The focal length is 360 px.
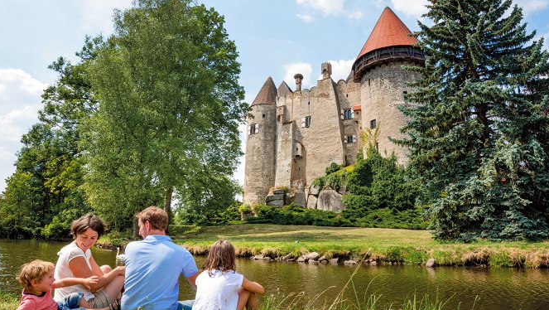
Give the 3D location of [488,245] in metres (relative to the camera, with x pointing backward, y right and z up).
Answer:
(-11.48, 7.02, -2.97)

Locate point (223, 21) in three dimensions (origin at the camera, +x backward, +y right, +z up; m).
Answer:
(-26.85, -3.74, 9.76)

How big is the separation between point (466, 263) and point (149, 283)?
411 inches

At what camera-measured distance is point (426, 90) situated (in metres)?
15.1

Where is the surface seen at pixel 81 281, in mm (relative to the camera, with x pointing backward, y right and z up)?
(-4146, -2141, -1407)

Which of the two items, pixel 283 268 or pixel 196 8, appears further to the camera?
pixel 196 8

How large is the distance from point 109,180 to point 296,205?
669 inches

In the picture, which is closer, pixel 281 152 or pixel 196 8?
pixel 196 8

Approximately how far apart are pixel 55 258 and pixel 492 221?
1672 centimetres

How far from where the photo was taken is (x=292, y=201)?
37.6 meters

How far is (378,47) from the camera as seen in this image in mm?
33247

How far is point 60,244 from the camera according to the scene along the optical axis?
23.4 metres

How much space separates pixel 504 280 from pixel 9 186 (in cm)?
3872

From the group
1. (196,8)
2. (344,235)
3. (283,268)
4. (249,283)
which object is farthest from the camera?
(196,8)

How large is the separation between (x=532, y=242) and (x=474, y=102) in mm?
5569

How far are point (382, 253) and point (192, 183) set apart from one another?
11.6 meters

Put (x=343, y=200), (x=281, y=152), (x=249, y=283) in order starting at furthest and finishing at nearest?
1. (x=281, y=152)
2. (x=343, y=200)
3. (x=249, y=283)

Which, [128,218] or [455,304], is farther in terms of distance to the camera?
[128,218]

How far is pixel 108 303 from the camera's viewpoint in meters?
4.47

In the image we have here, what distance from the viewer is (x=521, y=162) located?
13.1 metres

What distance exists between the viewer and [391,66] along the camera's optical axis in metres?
32.6

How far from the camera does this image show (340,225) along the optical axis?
26020mm

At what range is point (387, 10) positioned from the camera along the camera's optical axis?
3703 centimetres
